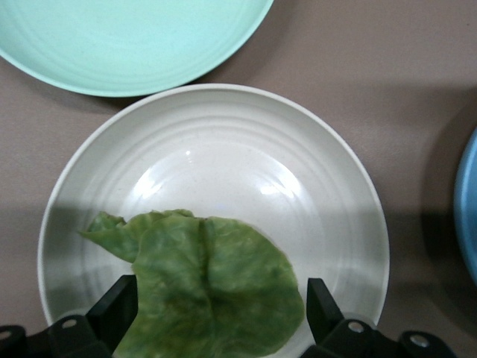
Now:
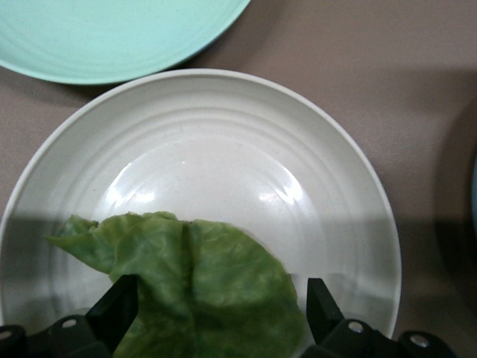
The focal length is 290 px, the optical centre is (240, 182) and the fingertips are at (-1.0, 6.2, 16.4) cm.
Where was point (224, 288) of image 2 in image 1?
[235, 277]
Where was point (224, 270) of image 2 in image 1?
[236, 261]
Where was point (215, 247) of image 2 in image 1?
[227, 241]
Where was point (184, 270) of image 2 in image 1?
[200, 260]
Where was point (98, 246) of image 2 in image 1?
[125, 239]
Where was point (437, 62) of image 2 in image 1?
[430, 75]
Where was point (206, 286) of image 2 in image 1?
[220, 274]
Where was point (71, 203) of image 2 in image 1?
[100, 201]
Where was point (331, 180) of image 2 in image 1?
[330, 183]
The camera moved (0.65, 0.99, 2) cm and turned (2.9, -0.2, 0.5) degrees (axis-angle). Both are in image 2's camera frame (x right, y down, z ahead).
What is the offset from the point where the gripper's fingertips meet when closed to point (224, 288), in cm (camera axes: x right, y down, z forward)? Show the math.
Match in image 1: (235, 277)
Lens distortion: small
Corrected for the turn = (235, 277) rotated by (-2.9, 0.2, -0.5) degrees = (237, 294)
Shift in x = 237 - 224 = 13 px
Pixels from centre = 237 - 240 = -3 px
Depth = (focal length * move right - pixels from centre * move ahead) / shift = (290 * 0.65 - (-3) * 2) / 13 = (188.5 - (-6)) / 13 = 194.5 / 13 = 15.0 cm
Right of the camera = (x - centre x) * depth / focal length = (224 - 240) * 15.0 / 290 = -0.8 cm
Down from the camera = (y - centre y) * depth / focal length = (288 - 182) * 15.0 / 290 = 5.5 cm
From the fingertips = (right, down, depth) - fingertips = (-0.8, 5.5, 15.0) - (-1.0, 6.2, 16.4) = (0.2, -0.7, -1.4) cm
Is that point where the fingertips would close? yes
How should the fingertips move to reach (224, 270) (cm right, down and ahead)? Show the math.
Match in image 1: (236, 261)
Lens distortion: small
Corrected for the turn = (236, 261) rotated by (-2.9, 0.2, -0.5) degrees = (238, 277)
Shift in x = 238 - 224 = 14 px
Pixels from centre = 238 - 240 = -2 px
Depth = (focal length * move right - pixels from centre * move ahead) / shift = (290 * 0.65 - (-2) * 2) / 14 = (188.5 - (-4)) / 14 = 192.5 / 14 = 13.8 cm
Right of the camera = (x - centre x) * depth / focal length = (224 - 240) * 13.8 / 290 = -0.8 cm
Down from the camera = (y - centre y) * depth / focal length = (270 - 182) * 13.8 / 290 = 4.2 cm
From the fingertips = (right, down, depth) - fingertips = (-0.8, 4.2, 13.8) - (-1.0, 6.2, 16.4) = (0.2, -2.0, -2.6) cm
Is that point where the fingertips would close? no
